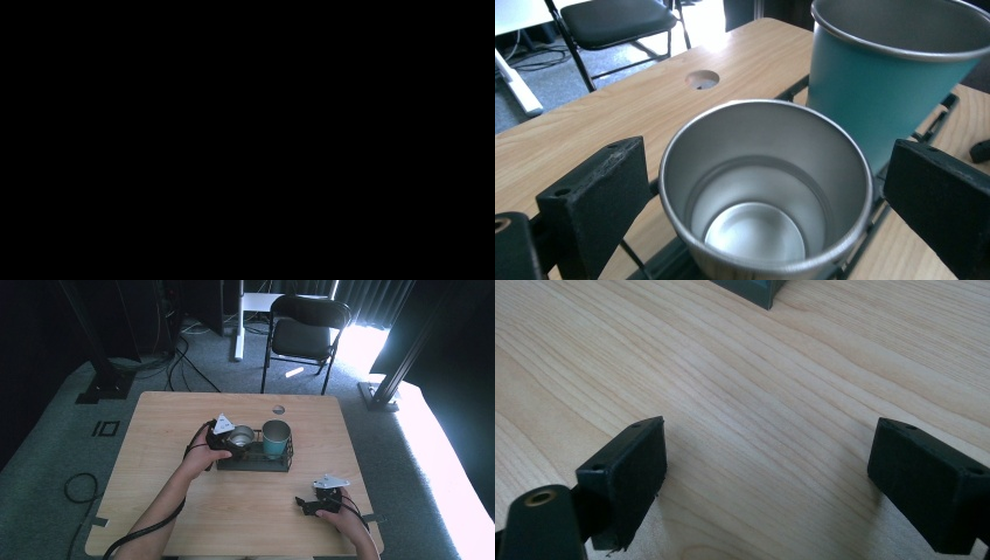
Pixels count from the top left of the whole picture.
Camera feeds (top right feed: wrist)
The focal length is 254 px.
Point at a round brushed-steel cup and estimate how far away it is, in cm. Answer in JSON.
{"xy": [765, 189], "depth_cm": 15.1}
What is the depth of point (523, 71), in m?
1.463
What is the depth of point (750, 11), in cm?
137.3
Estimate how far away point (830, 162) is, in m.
0.119
